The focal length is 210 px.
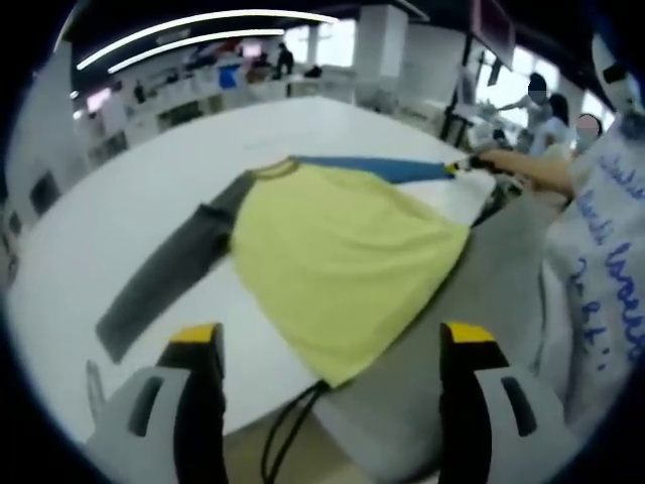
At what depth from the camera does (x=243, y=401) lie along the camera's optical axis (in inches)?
6.42

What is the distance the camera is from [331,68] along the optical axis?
2312 millimetres

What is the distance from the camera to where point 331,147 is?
587 mm

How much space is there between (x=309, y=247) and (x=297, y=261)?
32 millimetres

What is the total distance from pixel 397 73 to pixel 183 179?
463.0cm

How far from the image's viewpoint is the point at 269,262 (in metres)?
0.293

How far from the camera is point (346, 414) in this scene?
6.32 inches

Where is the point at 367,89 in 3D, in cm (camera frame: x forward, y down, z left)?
(298.0, -250.0, -63.0)

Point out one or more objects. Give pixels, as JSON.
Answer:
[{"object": "white table", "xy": [121, 202]}]

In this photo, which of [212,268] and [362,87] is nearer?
[212,268]

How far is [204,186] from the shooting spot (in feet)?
1.369

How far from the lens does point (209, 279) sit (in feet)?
0.864

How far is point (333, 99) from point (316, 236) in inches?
93.86

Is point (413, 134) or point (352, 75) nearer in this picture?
point (413, 134)

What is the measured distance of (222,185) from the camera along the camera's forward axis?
423 mm

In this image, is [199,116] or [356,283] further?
[199,116]

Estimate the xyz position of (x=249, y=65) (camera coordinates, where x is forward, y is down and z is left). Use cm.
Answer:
(338.1, -382.3, 180.0)

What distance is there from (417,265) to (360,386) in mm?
197
